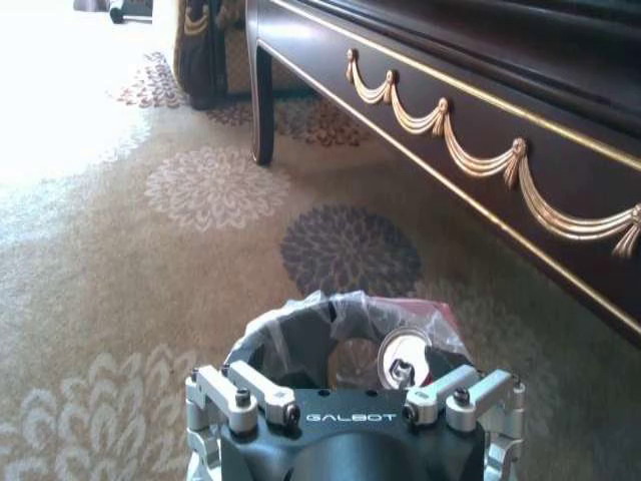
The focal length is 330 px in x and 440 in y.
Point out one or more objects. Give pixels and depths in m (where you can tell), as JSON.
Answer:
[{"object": "trash bin", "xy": [300, 336], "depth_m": 0.322}, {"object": "dark wooden cabinet", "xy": [481, 129]}, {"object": "container", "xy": [406, 355]}, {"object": "translucent plastic bag liner", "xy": [441, 325]}]

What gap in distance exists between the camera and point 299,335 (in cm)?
32.1

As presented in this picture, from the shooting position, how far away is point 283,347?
315 mm
